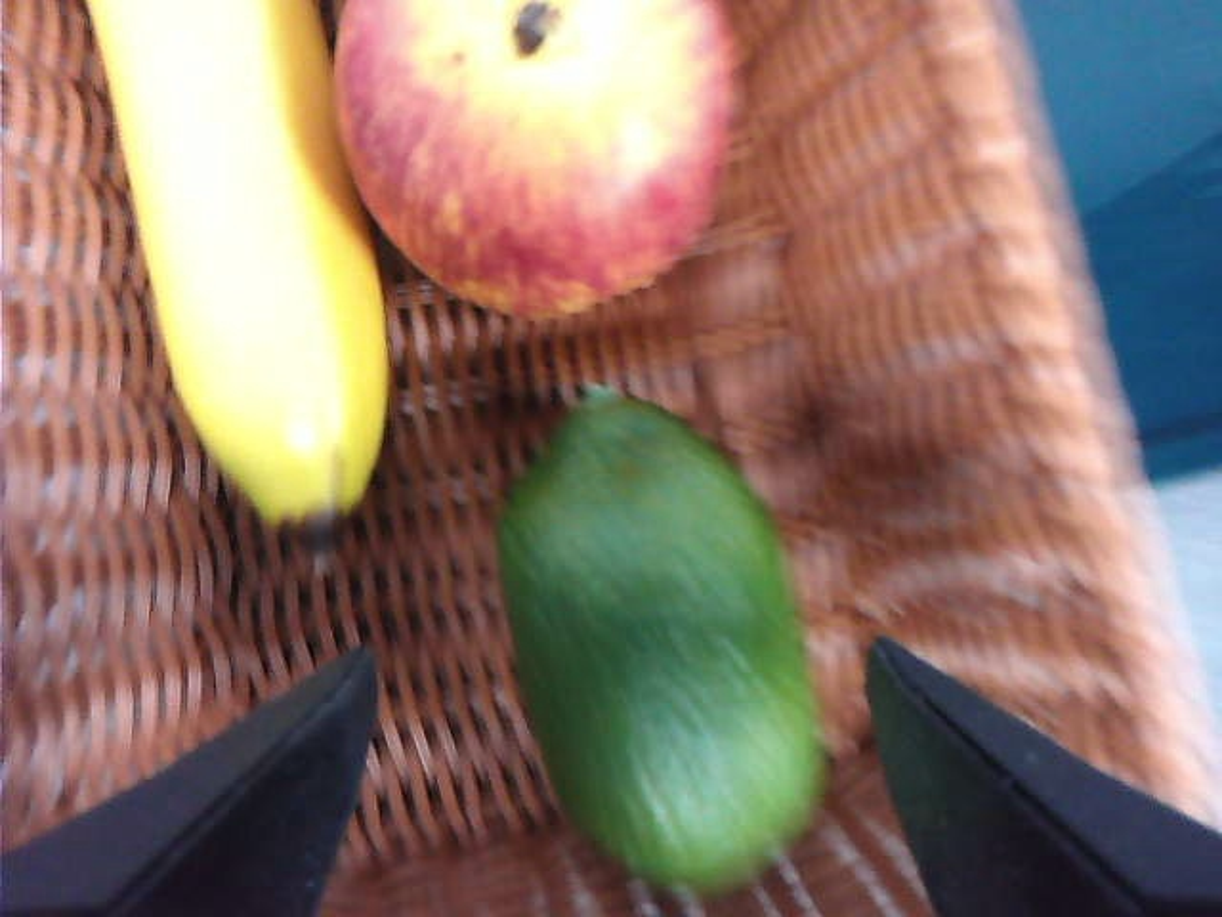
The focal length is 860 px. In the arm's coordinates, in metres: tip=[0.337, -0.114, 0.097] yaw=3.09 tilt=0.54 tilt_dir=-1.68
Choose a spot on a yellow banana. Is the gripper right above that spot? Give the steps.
Yellow banana: at (251, 249)
Spot straight below the gripper: (629, 663)
Gap right in the picture ≈ -0.065 m
Gap up in the picture ≈ 0.071 m
Picture right, in the arm's axes = (cos(yaw), sin(yaw)) = (cos(3.09), sin(3.09)) = (-0.999, 0.052)
Picture up, in the arm's axes = (-sin(yaw), cos(yaw)) = (-0.052, -0.999)
Move = gap right × picture right + gap up × picture up = -0.065 × (-0.999, 0.052) + 0.071 × (-0.052, -0.999) = (0.061, -0.074) m
Goal = tip + move = (0.337, -0.114) + (0.061, -0.074) = (0.398, -0.188) m
Length of the move = √(0.061² + (-0.074)²) = 0.096 m
Lined up (within 0.02 m)? 0.096 ≥ 0.02, so no
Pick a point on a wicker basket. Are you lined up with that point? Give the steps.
Wicker basket: at (919, 383)
Spot straight below the gripper: (629, 663)
Gap right in the picture ≈ 0.056 m
Gap up in the picture ≈ 0.051 m
Picture right, in the arm's axes = (cos(yaw), sin(yaw)) = (cos(3.09), sin(3.09)) = (-0.999, 0.052)
Picture up, in the arm's axes = (-sin(yaw), cos(yaw)) = (-0.052, -0.999)
Move = gap right × picture right + gap up × picture up = 0.056 × (-0.999, 0.052) + 0.051 × (-0.052, -0.999) = (-0.059, -0.048) m
Goal = tip + move = (0.337, -0.114) + (-0.059, -0.048) = (0.278, -0.162) m
Length of the move = √((-0.059)² + (-0.048)²) = 0.076 m
Lined up (within 0.02 m)? 0.076 ≥ 0.02, so no
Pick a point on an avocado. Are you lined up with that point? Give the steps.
Avocado: at (659, 639)
Spot straight below the gripper: (629, 663)
Gap right in the picture ≈ 0.005 m
Gap up in the picture ≈ 0.004 m
Picture right, in the arm's axes = (cos(yaw), sin(yaw)) = (cos(3.09), sin(3.09)) = (-0.999, 0.052)
Picture up, in the arm's axes = (-sin(yaw), cos(yaw)) = (-0.052, -0.999)
Move = gap right × picture right + gap up × picture up = 0.005 × (-0.999, 0.052) + 0.004 × (-0.052, -0.999) = (-0.005, -0.004) m
Goal = tip + move = (0.337, -0.114) + (-0.005, -0.004) = (0.332, -0.118) m
Length of the move = √((-0.005)² + (-0.004)²) = 0.006 m
Lined up (within 0.02 m)? 0.006 < 0.02, so yes
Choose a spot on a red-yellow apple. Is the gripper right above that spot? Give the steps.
Red-yellow apple: at (533, 144)
Spot straight below the gripper: (629, 663)
Gap right in the picture ≈ -0.015 m
Gap up in the picture ≈ 0.080 m
Picture right, in the arm's axes = (cos(yaw), sin(yaw)) = (cos(3.09), sin(3.09)) = (-0.999, 0.052)
Picture up, in the arm's axes = (-sin(yaw), cos(yaw)) = (-0.052, -0.999)
Move = gap right × picture right + gap up × picture up = -0.015 × (-0.999, 0.052) + 0.080 × (-0.052, -0.999) = (0.011, -0.081) m
Goal = tip + move = (0.337, -0.114) + (0.011, -0.081) = (0.348, -0.195) m
Length of the move = √(0.011² + (-0.081)²) = 0.082 m
Lined up (within 0.02 m)? 0.082 ≥ 0.02, so no
